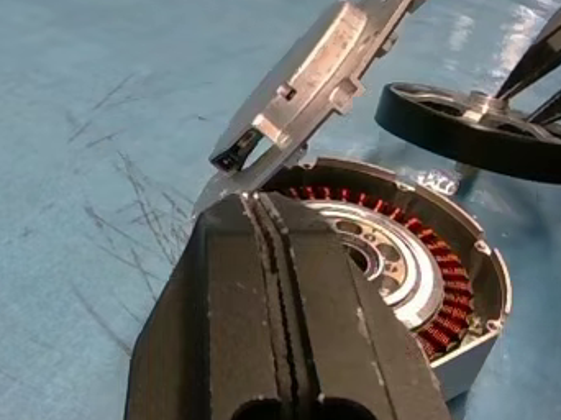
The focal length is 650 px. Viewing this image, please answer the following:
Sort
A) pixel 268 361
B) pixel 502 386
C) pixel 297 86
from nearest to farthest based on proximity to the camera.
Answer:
pixel 268 361, pixel 297 86, pixel 502 386

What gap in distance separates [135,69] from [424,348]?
0.716 feet

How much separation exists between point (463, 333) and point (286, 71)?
0.292 feet

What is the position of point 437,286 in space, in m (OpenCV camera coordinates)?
(0.046, 0.022, 0.203)

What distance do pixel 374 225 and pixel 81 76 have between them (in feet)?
0.591

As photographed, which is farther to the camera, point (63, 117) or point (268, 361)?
point (63, 117)

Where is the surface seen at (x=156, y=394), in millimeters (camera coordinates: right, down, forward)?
(-13, 19, 67)

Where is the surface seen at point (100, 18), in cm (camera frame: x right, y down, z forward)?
(-10.9, -11.7, 37.6)

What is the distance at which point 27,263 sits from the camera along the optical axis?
0.211m

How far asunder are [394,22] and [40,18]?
27.9 centimetres

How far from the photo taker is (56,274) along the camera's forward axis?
0.210 meters

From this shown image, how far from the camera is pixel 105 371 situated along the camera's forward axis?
18.5 cm

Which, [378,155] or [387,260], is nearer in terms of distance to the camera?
[387,260]

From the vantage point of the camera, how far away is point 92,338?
19.3cm

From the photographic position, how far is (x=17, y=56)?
12.71 inches

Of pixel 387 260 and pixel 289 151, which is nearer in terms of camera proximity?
pixel 289 151

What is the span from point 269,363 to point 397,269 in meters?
0.143

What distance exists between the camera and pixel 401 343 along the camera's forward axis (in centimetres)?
7.3

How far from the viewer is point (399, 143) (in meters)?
0.319

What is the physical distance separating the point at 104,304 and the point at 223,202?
0.416 feet

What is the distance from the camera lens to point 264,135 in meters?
0.160

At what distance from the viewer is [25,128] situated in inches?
10.70

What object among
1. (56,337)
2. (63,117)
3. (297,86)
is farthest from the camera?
(63,117)
